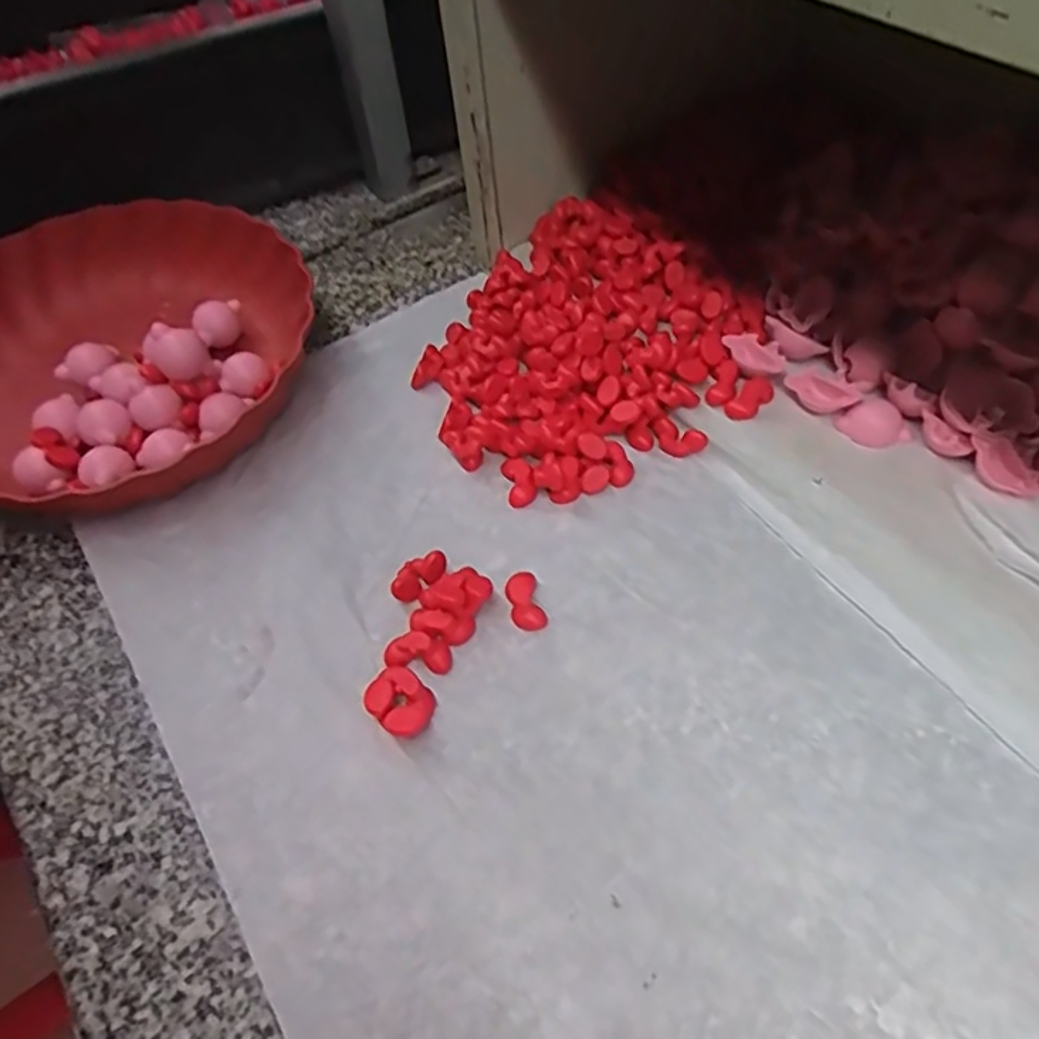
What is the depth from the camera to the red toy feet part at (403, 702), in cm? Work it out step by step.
Edges: (375, 677), (425, 728)
True size across the view ~ 3.2 cm
Apparent size = sqrt((425 - 375)**2 + (728 - 677)**2) = 71 px
Focal length ~ 790 px
Distance = focal length * true size / apparent size = 790 * 3.2 / 71 = 35.6 cm
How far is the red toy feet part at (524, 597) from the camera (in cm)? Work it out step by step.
Edges: (516, 573), (533, 631)
True size across the view ~ 3.0 cm
Apparent size = sqrt((533 - 516)**2 + (631 - 573)**2) = 60 px
Distance = focal length * true size / apparent size = 790 * 3.0 / 60 = 39.5 cm
